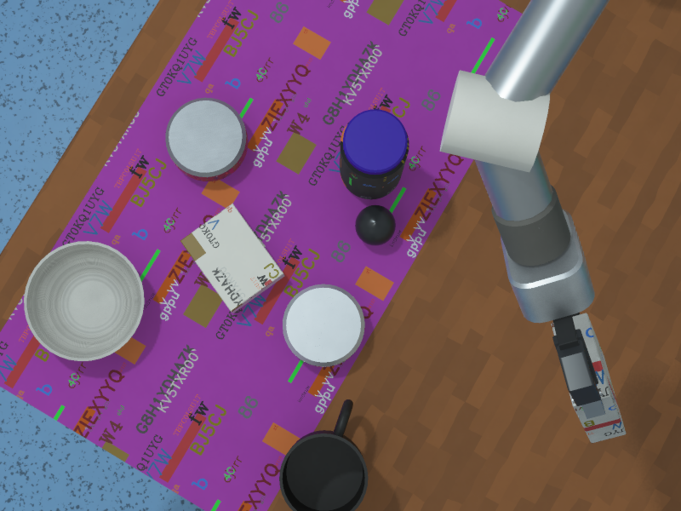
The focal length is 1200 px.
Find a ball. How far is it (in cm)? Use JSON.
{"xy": [375, 225], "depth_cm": 124.2}
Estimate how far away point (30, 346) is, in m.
1.270
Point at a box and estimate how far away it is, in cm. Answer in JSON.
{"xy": [232, 258], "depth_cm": 125.3}
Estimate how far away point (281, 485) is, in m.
1.157
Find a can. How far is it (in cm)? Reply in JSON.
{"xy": [323, 325], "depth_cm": 123.8}
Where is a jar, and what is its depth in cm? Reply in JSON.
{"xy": [373, 153], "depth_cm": 114.0}
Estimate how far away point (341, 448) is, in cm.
125.5
